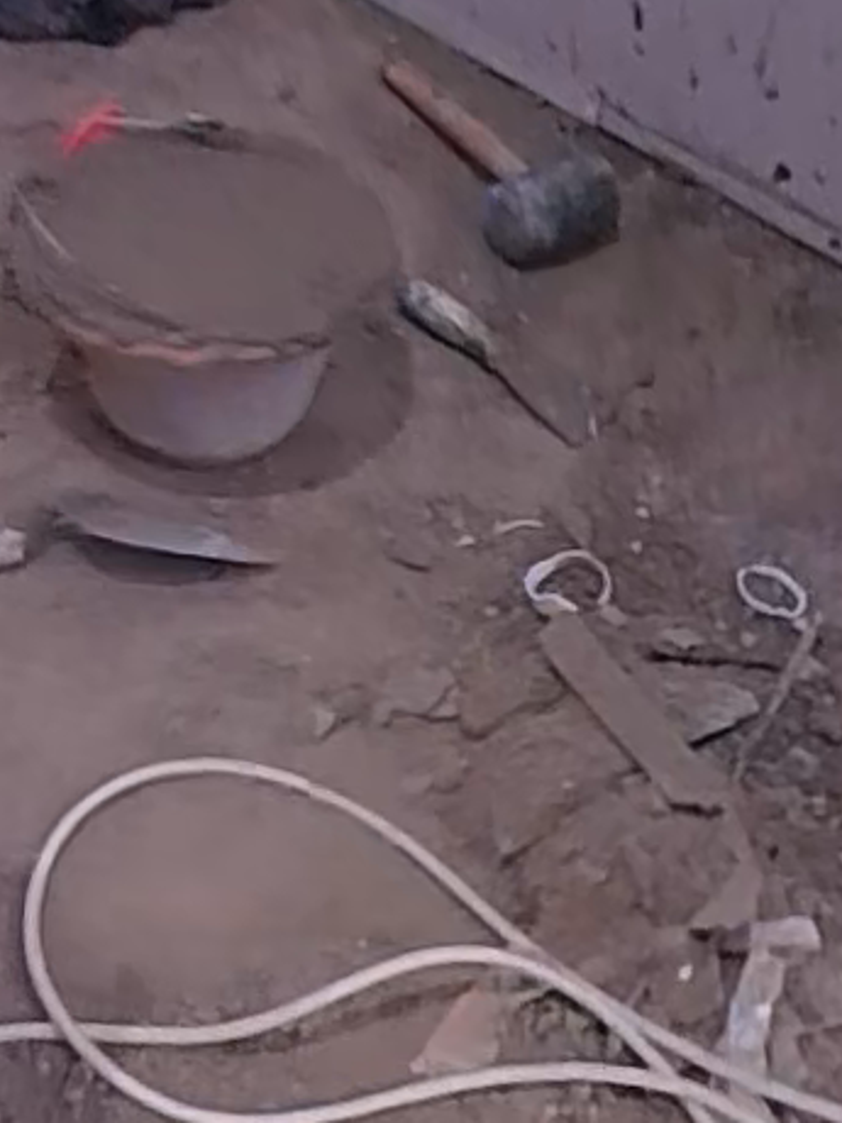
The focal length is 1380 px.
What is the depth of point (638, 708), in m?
0.870
